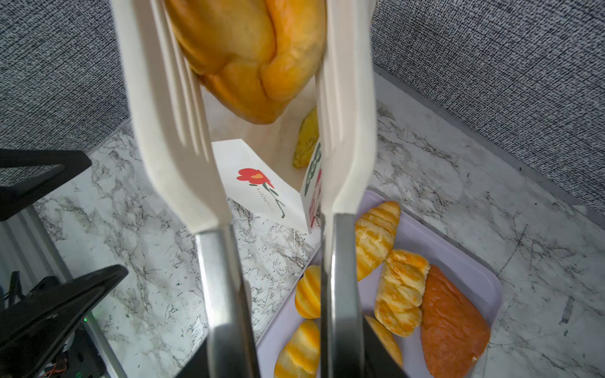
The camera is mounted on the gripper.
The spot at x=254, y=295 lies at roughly 36.1 centimeters from the camera.
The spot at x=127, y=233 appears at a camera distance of 40.9 centimeters.
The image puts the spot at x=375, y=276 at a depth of 35.2 centimeters.
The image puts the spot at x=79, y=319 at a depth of 12.9 centimeters.
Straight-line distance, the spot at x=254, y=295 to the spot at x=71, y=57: 54.1 centimeters.
